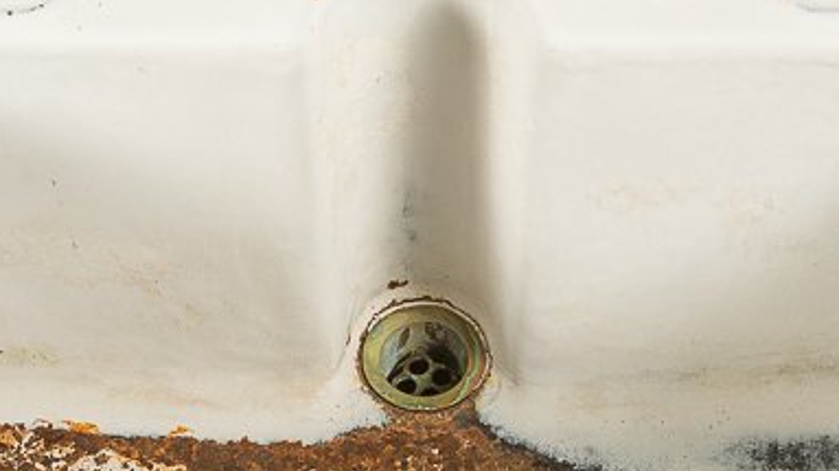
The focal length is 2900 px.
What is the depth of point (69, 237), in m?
1.43
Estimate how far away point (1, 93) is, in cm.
135.4
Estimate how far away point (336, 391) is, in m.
1.47
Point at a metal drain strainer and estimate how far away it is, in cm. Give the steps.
Position in the image: (423, 355)
Edge pixels: (362, 351), (489, 362)
Span in the image = √((489 - 362)² + (362 - 351)²) = 127 px
Physical span ≈ 6.5 cm
Distance = focal length × physical span / span in the image = 2900 × 6.5 / 127 = 148.4 cm
